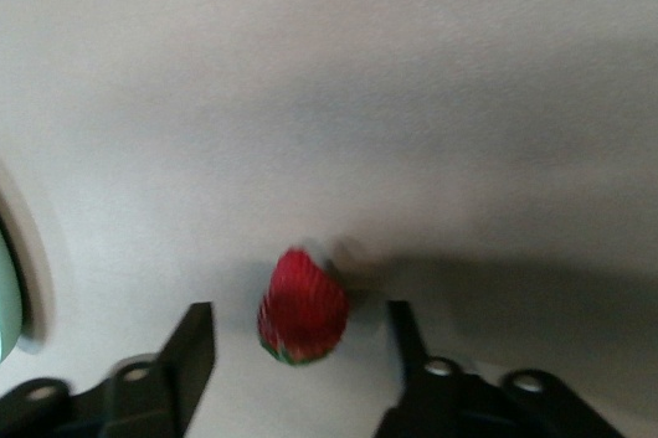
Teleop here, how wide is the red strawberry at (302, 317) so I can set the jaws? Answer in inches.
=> ~1.2 inches
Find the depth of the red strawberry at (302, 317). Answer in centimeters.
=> ~15.6 centimeters
